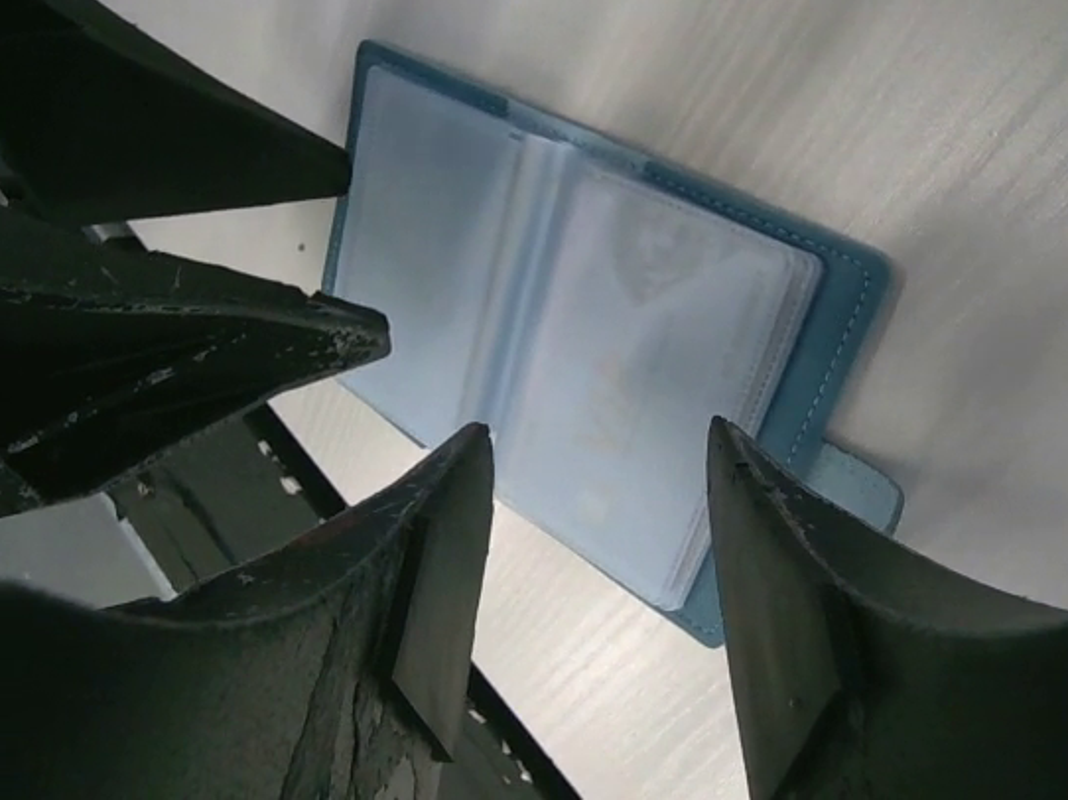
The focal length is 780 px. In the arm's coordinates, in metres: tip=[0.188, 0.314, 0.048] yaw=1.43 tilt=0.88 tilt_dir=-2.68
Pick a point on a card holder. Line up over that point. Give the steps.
Card holder: pixel (588, 298)
Where the gripper would land: (678, 403)
Gap right in the image ~ -0.023 m
Gap up in the image ~ 0.022 m
Image right, in the arm's axes = (cos(yaw), sin(yaw)) = (cos(1.43), sin(1.43)) = (0.140, 0.990)
Image up, in the arm's axes = (-sin(yaw), cos(yaw)) = (-0.990, 0.140)
Move = gap right * image right + gap up * image up = -0.023 * (0.140, 0.990) + 0.022 * (-0.990, 0.140) = (-0.025, -0.020) m
New position = tip + move = (0.188, 0.314) + (-0.025, -0.020) = (0.163, 0.294) m
Distance to move = sqrt((-0.025)**2 + (-0.020)**2) = 0.032 m
Lined up to begin with (within 0.02 m)? 0.032 >= 0.02, so no
